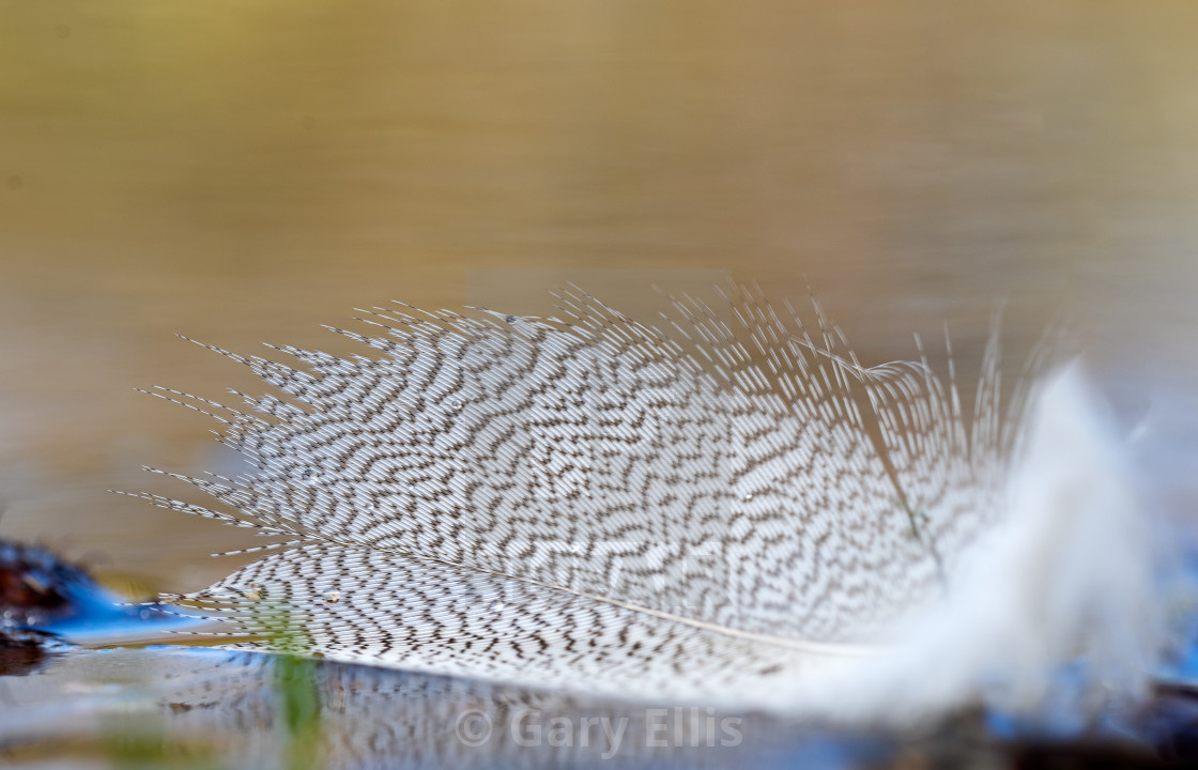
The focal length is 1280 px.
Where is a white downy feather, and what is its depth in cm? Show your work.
Location: (682, 516)
Edge pixels: (158, 501), (1143, 551)
Size in the image = √((1143 - 158)² + (551 - 501)²) = 986 px
True size ≈ 7.0 cm
Distance from the camera = focal length × true size / size in the image = 1280 × 7.0 / 986 = 9.1 cm
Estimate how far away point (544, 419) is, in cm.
9.7
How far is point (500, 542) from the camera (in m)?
0.093
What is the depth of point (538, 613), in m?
0.090
